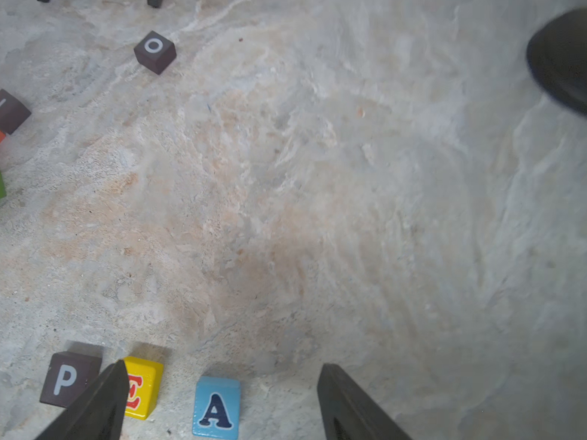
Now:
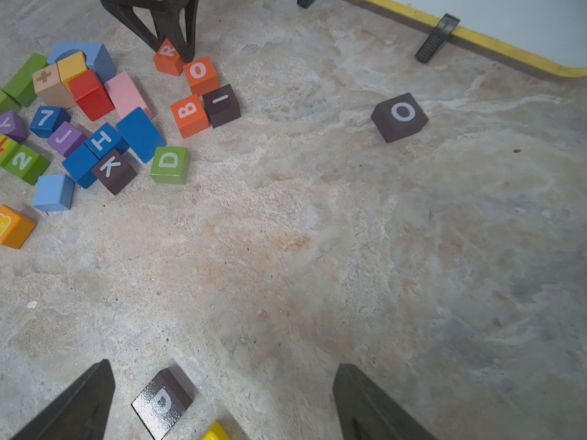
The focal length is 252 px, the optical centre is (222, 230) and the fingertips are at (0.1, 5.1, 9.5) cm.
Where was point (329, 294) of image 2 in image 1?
[168, 203]
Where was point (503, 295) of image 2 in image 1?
[272, 132]
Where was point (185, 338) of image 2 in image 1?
[70, 316]
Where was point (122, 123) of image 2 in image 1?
out of view
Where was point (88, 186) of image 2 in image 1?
out of view
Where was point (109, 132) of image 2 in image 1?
out of view
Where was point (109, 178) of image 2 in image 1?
out of view
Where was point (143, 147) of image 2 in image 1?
out of view
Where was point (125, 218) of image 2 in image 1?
out of view
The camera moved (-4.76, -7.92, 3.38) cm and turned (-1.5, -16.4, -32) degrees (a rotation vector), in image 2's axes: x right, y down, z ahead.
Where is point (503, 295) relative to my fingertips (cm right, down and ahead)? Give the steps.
In image 1: (272, 132)
Lens distortion: small, but non-square pixels can throw off triangulation
Depth by eye ~ 17.7 cm
Right of the camera ~ 19.8 cm
Down from the camera ~ 4.2 cm
Offset = (right, down, depth) - fingertips = (19.8, 4.2, 17.7) - (0.1, 5.1, 9.5) = (19.7, -0.9, 8.2) cm
Would the fingertips close on that exact spot? no
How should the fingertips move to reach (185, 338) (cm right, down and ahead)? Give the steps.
In image 1: (70, 316)
Lens distortion: small
Without the rotation = (70, 316) rotated by (1.5, 16.4, 32) degrees = (137, 236)
Disparity in y = 236 - 338 = -102 px
Pixels from centre = 236 - 230 = 6 px
Depth = (focal length * move down - pixels from centre * move ahead) / disparity = (252 * (-7.92) - 6 * 3.38) / (-102) = (-1995.84 - 20.28) / (-102) = -2016.12 / (-102) = 19.8 cm
Right of the camera ~ -2.9 cm
Down from the camera ~ 7.9 cm
Offset = (right, down, depth) - fingertips = (-2.9, 7.9, 19.8) - (0.1, 5.1, 9.5) = (-3.0, 2.8, 10.3) cm
Would the fingertips close on that exact spot? no
